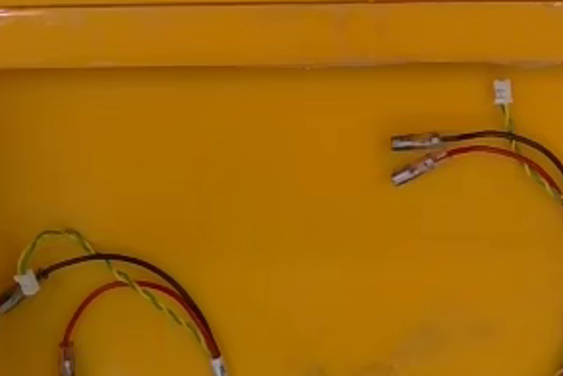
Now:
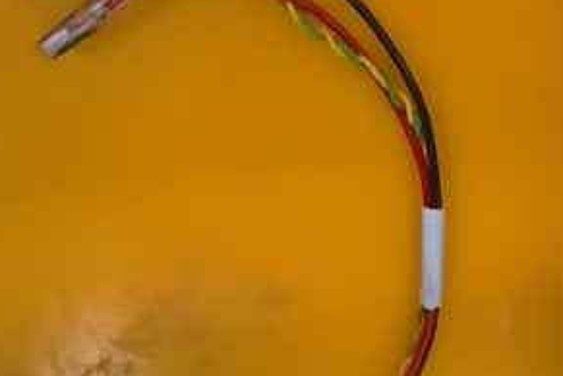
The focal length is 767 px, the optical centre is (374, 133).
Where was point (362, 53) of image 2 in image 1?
[562, 193]
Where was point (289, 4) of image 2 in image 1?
[525, 165]
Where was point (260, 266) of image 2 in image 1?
[482, 309]
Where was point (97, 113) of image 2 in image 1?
[407, 215]
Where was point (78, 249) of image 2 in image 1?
[378, 293]
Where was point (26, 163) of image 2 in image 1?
[360, 241]
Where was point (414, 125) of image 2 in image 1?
out of view
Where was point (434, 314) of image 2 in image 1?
out of view
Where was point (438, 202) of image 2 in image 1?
out of view
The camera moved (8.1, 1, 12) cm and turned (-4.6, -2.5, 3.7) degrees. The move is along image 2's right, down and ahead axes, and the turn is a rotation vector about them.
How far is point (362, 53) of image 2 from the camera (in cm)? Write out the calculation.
Same point in image 1: (562, 193)
Lens distortion: small
With the camera's turn undone = (562, 193) rotated by (4.6, 2.5, -3.7) degrees = (599, 118)
Shift in x = 599 - 362 = 237 px
Pixels from centre = 599 - 374 = 225 px
Depth = (focal length * move right - pixels from centre * move ahead) / shift = (767 * 8.1 - 225 * 12) / 237 = (6212.7 - 2700) / 237 = 3512.7 / 237 = 14.8 cm
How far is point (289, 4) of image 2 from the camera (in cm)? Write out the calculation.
Same point in image 1: (525, 165)
Lens distortion: small
With the camera's turn undone = (525, 165) rotated by (4.6, 2.5, -3.7) degrees = (560, 92)
Shift in x = 560 - 289 = 271 px
Pixels from centre = 560 - 374 = 186 px
Depth = (focal length * move right - pixels from centre * move ahead) / shift = (767 * 8.1 - 186 * 12) / 271 = (6212.7 - 2232) / 271 = 3980.7 / 271 = 14.7 cm
